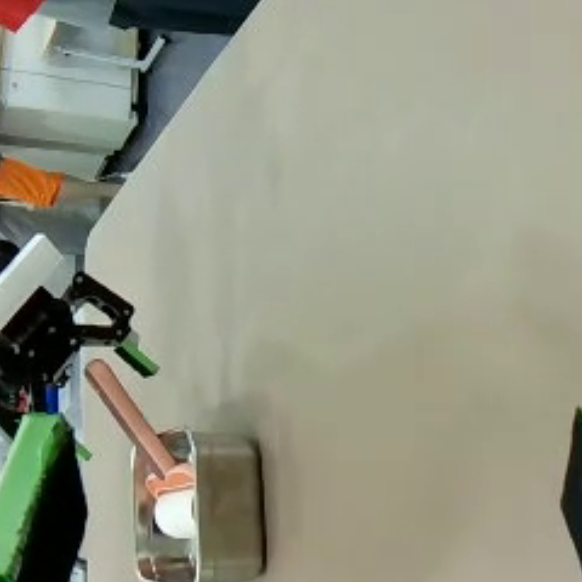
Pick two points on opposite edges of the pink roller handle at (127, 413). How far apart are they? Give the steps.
Actual size: about 10.5 cm
Opposite edges: (90, 362), (166, 468)
Size in pixels = sqrt((166 - 90)^2 + (468 - 362)^2) = 130 px
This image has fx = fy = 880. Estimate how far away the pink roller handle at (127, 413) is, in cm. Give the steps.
Distance = focal length * actual size / size in pixels = 880 * 10.5 / 130 = 71.1 cm
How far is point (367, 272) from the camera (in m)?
0.52
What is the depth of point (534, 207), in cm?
39.3
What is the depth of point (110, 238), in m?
1.16
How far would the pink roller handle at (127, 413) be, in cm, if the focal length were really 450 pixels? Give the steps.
Distance = focal length * actual size / size in pixels = 450 * 10.5 / 130 = 36.3 cm
